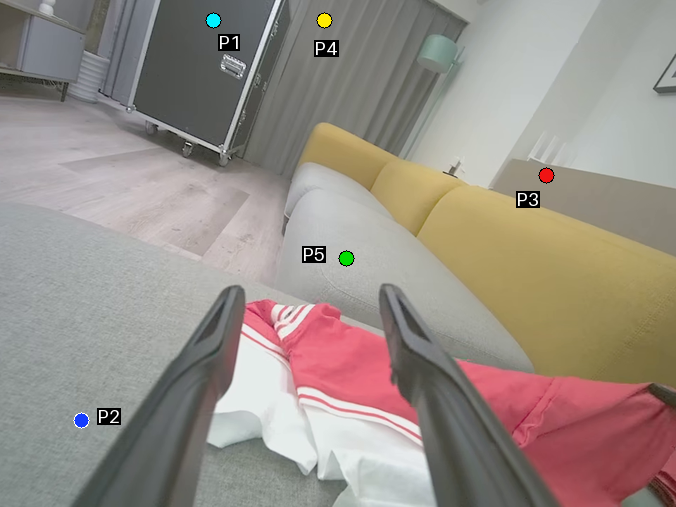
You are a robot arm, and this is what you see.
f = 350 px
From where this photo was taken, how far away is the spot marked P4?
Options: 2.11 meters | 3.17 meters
3.17 meters
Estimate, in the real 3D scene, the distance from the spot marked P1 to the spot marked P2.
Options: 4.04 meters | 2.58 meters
2.58 meters
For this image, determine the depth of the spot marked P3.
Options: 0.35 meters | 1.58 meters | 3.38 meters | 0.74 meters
1.58 meters
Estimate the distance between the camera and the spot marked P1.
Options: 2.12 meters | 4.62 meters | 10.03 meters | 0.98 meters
2.12 meters
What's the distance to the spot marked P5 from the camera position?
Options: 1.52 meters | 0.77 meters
0.77 meters
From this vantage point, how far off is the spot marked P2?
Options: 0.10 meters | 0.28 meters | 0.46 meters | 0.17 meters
0.17 meters
